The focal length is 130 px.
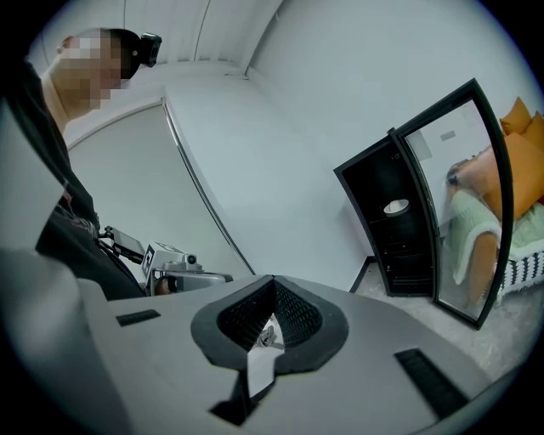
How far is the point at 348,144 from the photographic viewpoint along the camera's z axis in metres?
0.955

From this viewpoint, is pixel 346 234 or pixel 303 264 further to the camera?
pixel 346 234

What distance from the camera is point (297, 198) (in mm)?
958

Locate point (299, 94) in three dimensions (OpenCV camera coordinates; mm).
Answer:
(273, -1203, 1010)

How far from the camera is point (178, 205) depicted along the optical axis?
0.801 m

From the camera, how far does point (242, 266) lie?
0.877 meters

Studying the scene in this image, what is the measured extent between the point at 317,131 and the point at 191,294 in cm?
142.5

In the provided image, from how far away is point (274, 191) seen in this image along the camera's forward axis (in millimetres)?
891

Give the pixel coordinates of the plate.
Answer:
(396, 207)

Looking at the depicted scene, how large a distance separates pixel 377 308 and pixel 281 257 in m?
0.776

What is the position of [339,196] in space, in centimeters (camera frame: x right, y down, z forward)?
(66.1, -16.9, 118.2)

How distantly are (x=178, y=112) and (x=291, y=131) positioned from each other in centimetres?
103.6

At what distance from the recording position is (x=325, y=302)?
2.51 inches

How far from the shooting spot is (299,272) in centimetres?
81.8

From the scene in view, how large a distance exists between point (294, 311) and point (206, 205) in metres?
0.928

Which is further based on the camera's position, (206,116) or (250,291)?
(206,116)

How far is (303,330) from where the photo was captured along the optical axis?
6.3cm

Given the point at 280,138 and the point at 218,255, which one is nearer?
the point at 218,255
